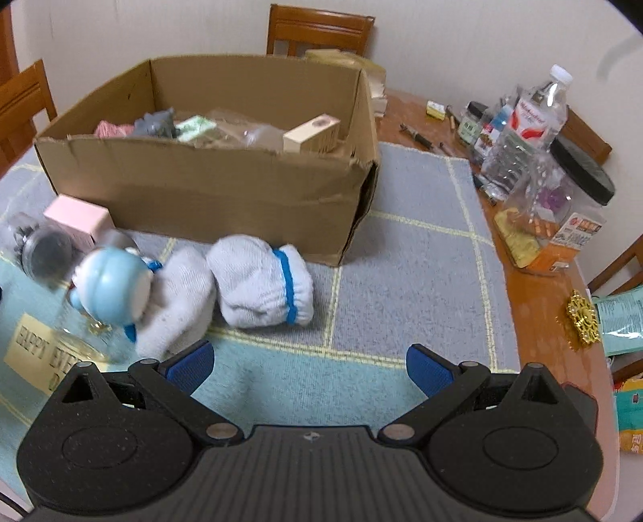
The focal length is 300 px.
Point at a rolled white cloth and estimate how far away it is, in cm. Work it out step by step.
Location: (260, 281)
Opposite edges: (216, 283), (311, 278)
Size in pixels = sqrt((311 - 216)^2 + (283 - 278)^2) = 95 px
Physical size: about 6.0 cm
Distance = focal length * physical size / size in pixels = 300 * 6.0 / 95 = 18.9 cm
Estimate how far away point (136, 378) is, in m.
0.07
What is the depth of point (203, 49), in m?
0.94
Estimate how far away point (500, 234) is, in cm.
31.6
